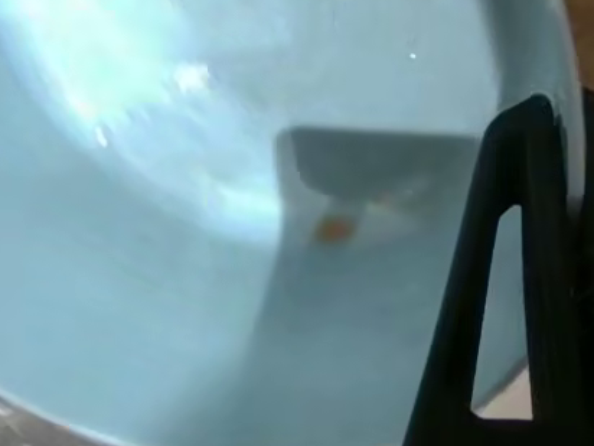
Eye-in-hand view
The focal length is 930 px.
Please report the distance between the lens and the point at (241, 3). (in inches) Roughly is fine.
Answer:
7 in.
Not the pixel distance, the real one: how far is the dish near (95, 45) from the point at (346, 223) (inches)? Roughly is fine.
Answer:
2 in.
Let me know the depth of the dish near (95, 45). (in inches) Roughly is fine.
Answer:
7 in.
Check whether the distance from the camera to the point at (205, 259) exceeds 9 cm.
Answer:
Yep.
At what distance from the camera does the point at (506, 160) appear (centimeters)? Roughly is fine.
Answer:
12 cm.
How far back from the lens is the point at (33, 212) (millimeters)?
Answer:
176 mm.
